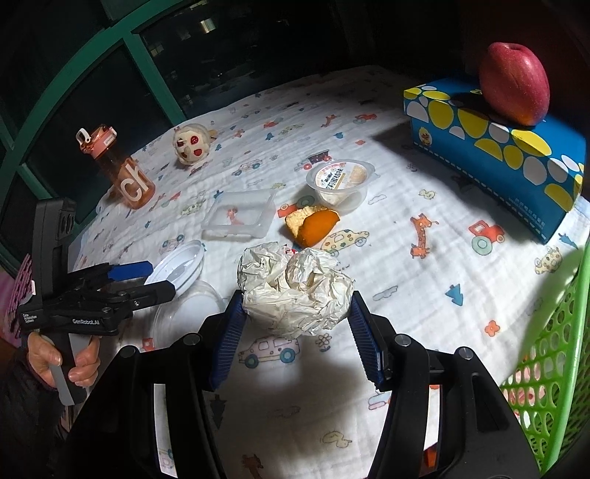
the surface at (240,157) observed depth: 38.8 centimeters.
the surface at (184,370) observed depth: 5.9 centimeters.
distant one of the surface at (222,328), the surface at (350,240): The surface at (350,240).
distance camera to the surface at (437,187): 21.2 centimeters.
range to the surface at (393,225): 20.5 centimeters.
the surface at (255,193) depth from viewpoint: 30.3 centimeters.
